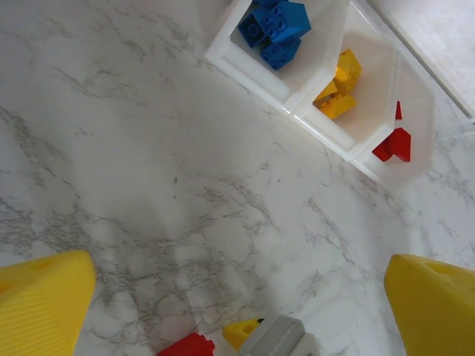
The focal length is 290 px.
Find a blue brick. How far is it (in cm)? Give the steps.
Location: (277, 55)
Opposite edges: (267, 62), (299, 39)
Apparent size = sqrt((299 - 267)^2 + (62 - 39)^2) = 39 px
Physical size: about 4.9 cm
Depth = focal length * physical size / apparent size = 290 * 4.9 / 39 = 36.4 cm
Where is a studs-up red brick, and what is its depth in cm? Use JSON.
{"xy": [195, 345], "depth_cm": 25.2}
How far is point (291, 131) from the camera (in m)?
0.389
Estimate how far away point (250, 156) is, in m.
0.345
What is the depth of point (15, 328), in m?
0.064
